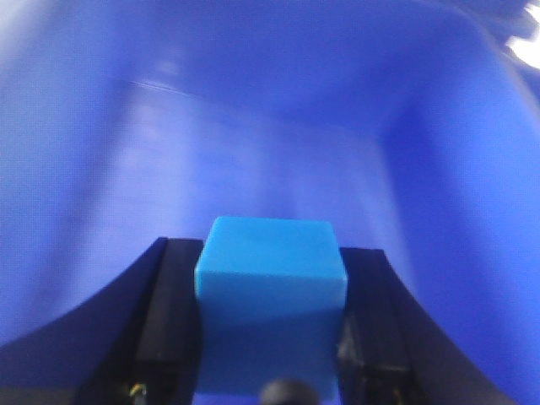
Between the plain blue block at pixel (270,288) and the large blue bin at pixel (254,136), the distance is 358 millimetres.
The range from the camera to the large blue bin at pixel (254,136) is 442 millimetres.
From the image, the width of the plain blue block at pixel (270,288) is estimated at 32 millimetres.
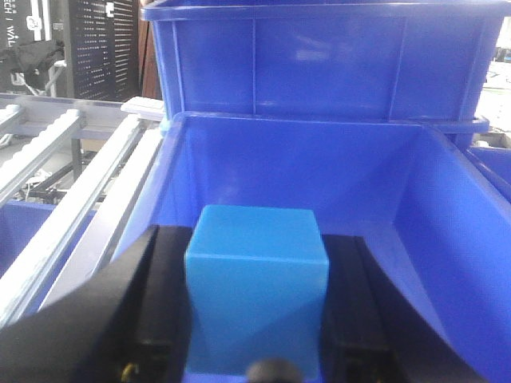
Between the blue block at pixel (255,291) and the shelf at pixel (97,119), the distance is 966 millimetres.
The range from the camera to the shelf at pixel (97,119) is 976 millimetres.
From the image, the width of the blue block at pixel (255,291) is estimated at 33 millimetres.
